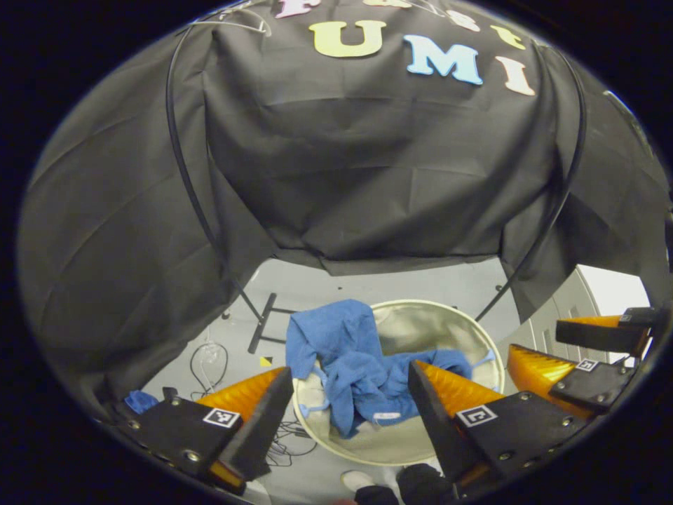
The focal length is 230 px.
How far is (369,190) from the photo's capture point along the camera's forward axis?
3.047 ft

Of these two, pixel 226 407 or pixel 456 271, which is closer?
pixel 226 407

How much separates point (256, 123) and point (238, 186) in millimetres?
339

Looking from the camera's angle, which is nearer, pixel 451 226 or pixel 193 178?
pixel 193 178

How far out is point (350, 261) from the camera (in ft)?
3.829

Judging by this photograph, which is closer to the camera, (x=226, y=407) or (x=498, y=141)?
(x=226, y=407)

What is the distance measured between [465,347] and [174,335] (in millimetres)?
1075

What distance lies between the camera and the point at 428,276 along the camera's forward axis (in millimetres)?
1111

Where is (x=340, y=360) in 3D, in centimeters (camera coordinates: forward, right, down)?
(35.3, 0.4, 21.6)

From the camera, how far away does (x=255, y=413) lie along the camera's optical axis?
79 mm

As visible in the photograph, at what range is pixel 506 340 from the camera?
585 millimetres

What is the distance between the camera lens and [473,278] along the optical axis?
1083 mm

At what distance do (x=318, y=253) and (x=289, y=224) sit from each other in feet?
0.749

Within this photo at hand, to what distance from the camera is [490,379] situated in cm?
30.8

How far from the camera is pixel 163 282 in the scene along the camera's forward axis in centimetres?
68.5

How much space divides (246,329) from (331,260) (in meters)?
0.576

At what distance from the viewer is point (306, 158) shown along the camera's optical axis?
840mm

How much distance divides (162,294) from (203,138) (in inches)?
29.24

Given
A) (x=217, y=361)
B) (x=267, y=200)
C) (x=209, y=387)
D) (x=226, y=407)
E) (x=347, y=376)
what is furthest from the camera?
(x=267, y=200)

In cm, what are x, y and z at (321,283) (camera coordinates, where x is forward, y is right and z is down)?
(109.2, -7.5, 17.0)

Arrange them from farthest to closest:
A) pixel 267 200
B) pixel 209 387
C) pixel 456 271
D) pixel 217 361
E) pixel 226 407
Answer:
1. pixel 456 271
2. pixel 267 200
3. pixel 217 361
4. pixel 209 387
5. pixel 226 407

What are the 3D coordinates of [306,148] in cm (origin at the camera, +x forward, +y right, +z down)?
(81.0, -12.9, -47.6)

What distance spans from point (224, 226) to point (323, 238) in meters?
0.487
